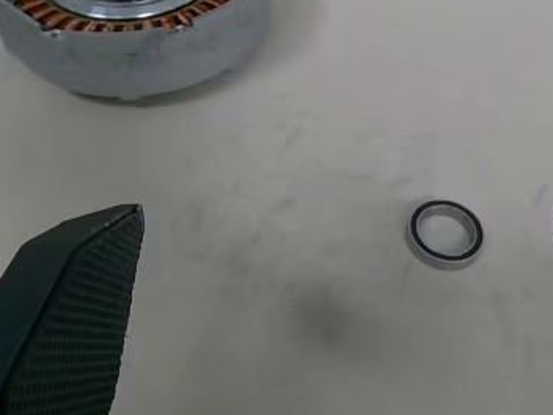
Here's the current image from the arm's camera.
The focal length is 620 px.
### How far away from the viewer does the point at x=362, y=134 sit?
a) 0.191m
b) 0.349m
a) 0.191m

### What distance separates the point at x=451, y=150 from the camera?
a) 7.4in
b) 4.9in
a) 7.4in

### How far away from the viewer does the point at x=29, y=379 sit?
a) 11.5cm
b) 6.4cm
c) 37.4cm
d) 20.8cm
b) 6.4cm

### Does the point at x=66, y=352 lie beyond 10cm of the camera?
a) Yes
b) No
b) No

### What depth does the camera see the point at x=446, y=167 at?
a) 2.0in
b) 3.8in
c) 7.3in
c) 7.3in

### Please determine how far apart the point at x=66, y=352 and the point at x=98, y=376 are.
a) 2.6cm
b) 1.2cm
b) 1.2cm

